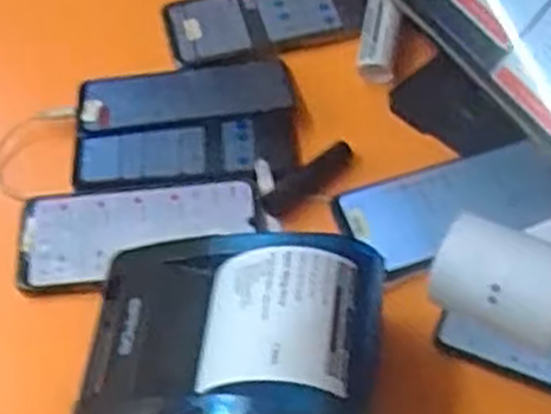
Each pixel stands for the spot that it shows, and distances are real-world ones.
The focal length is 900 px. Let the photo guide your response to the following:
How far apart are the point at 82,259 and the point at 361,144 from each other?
0.725ft

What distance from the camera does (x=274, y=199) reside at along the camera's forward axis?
64.3 centimetres

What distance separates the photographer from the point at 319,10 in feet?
2.443

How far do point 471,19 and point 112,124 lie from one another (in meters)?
0.272

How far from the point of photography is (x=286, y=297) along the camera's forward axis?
0.477 meters

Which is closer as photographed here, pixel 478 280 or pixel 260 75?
pixel 478 280

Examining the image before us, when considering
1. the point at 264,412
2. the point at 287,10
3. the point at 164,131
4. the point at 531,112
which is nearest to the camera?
the point at 264,412

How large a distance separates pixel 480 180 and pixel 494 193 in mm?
14

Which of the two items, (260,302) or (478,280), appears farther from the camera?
(478,280)

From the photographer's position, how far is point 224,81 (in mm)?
702

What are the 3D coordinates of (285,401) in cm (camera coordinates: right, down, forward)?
(0.5, 9.9, 45.7)

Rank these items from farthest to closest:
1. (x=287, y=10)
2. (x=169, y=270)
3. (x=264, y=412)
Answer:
(x=287, y=10) > (x=169, y=270) > (x=264, y=412)

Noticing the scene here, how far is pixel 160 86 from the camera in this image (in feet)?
2.278

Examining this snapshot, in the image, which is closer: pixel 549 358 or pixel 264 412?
pixel 264 412

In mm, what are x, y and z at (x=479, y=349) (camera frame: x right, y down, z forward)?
(128, 90, 566)

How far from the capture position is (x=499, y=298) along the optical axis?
0.533m

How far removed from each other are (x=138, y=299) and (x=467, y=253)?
0.198 metres

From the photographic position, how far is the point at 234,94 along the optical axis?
0.687m

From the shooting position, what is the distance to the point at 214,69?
2.346 feet

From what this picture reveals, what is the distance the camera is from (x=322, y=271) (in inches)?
19.18

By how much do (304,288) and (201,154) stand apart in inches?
8.22

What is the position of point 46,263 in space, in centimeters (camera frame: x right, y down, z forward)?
(-15.6, 3.8, 61.2)

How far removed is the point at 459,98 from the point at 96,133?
277mm
